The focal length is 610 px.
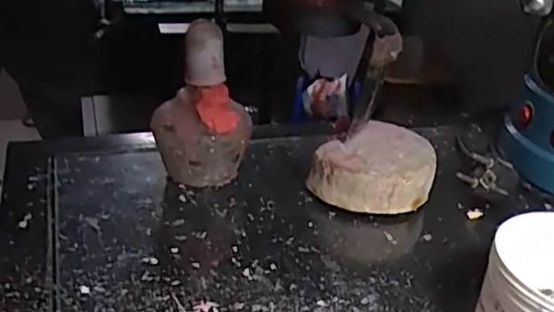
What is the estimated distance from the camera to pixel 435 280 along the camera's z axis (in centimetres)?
38.9

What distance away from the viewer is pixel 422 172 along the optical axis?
441mm

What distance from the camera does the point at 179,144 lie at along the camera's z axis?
456mm

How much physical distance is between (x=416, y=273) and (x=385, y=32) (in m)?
0.168

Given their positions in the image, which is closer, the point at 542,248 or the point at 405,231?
the point at 542,248

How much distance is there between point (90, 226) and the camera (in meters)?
0.413

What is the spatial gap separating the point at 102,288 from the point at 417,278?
19.4 centimetres

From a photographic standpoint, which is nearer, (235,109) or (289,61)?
(235,109)

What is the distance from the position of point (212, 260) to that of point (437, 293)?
0.464ft

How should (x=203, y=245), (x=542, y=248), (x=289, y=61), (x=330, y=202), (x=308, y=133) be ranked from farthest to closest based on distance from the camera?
(x=289, y=61) > (x=308, y=133) > (x=330, y=202) > (x=203, y=245) > (x=542, y=248)

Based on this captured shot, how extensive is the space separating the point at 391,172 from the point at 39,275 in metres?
0.241

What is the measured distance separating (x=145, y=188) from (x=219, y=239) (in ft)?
0.294

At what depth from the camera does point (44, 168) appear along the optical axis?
0.493 meters

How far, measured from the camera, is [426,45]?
1102 mm

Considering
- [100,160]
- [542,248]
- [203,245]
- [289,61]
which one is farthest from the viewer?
[289,61]

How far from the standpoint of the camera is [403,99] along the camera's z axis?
3.217 ft

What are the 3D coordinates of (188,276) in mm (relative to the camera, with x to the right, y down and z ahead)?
(-55, 74, 376)

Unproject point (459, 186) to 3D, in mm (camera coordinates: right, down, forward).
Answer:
(145, 24, 486)

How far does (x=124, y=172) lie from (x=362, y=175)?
0.190 metres

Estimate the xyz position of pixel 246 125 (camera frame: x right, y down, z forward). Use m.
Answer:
(-0.023, -0.022, 0.455)

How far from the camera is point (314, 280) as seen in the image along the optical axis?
1.243 ft

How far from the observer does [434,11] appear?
107.8 cm

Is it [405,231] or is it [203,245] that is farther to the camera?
[405,231]
